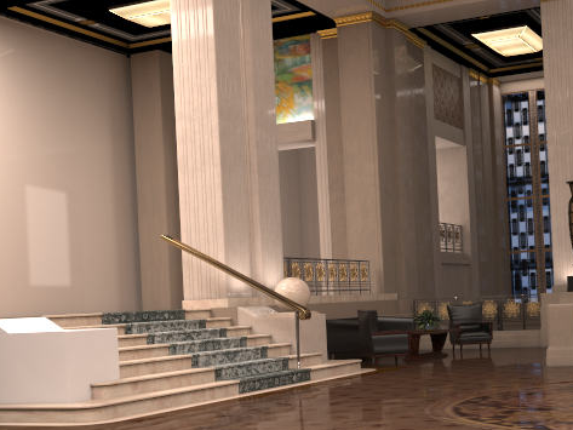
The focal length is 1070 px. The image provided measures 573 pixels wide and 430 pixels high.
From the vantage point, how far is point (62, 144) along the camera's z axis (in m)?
20.8

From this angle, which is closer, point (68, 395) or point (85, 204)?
point (68, 395)

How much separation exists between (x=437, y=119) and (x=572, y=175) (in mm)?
4987

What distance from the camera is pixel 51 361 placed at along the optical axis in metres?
9.90

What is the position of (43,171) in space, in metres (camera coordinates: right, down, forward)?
(-4.55, -0.80, 20.18)

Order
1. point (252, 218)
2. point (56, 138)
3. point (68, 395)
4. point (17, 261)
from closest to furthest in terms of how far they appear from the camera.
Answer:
point (68, 395) → point (252, 218) → point (17, 261) → point (56, 138)

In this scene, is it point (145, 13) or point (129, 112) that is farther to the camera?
point (129, 112)

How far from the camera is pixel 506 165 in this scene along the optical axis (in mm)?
27090

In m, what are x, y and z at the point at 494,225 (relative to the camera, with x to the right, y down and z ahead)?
(5.17, 0.28, 26.44)

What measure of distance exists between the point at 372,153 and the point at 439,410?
11346 millimetres

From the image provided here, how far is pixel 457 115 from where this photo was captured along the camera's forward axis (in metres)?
24.7

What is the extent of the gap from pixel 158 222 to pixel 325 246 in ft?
11.8

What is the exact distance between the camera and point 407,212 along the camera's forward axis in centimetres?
2073

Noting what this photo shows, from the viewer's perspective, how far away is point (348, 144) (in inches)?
799

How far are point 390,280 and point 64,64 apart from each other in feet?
24.8

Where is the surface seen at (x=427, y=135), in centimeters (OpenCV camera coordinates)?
(295, -166, 2251)

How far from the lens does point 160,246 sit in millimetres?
22119

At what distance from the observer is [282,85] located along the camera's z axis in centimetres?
2186

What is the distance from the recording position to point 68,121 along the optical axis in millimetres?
20989

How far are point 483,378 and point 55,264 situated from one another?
10457mm

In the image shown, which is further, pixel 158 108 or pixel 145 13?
pixel 158 108

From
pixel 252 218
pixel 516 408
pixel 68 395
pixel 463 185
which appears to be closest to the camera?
pixel 516 408

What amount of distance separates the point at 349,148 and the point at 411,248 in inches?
91.7
